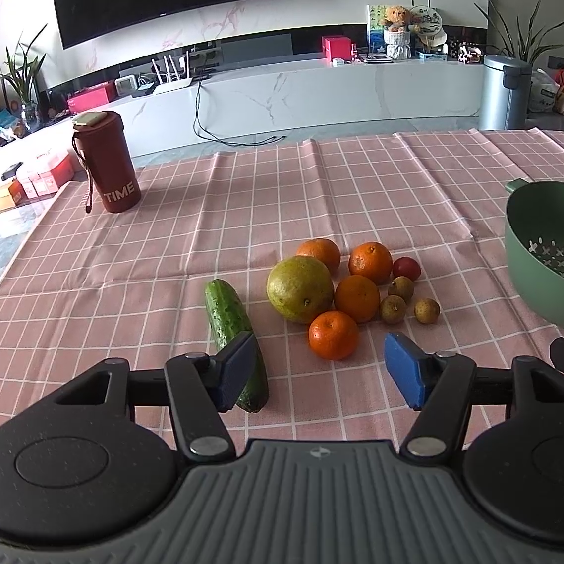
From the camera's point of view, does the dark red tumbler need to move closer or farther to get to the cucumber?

Closer.

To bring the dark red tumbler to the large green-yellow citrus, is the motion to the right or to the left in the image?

Right.

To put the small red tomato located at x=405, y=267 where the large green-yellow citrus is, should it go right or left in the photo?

Left.

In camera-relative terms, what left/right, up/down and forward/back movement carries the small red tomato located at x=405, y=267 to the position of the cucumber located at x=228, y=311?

Left by 17.4 cm; down by 3.8 cm; back by 5.2 cm.

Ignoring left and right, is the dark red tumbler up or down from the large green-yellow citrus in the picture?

Up.

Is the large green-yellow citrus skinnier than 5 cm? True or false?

False.

